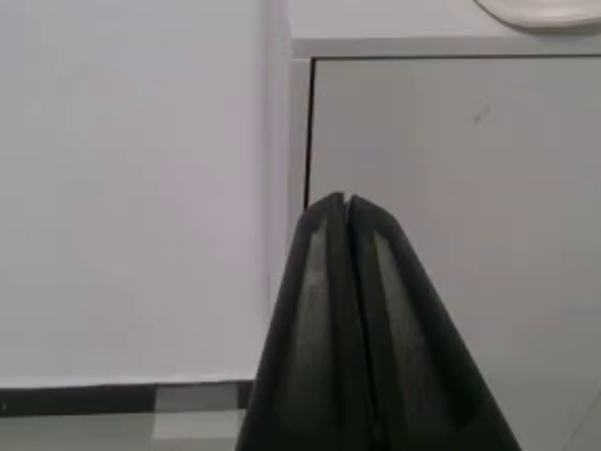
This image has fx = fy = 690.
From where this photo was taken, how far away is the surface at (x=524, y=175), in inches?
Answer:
12.8 in
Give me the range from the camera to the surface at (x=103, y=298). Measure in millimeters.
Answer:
736 mm
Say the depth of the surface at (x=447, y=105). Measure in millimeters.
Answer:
290 mm
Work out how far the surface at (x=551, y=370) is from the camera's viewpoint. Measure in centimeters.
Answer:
45.4 cm
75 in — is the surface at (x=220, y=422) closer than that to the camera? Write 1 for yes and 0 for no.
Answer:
1
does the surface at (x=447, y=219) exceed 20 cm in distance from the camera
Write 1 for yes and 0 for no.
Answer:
1
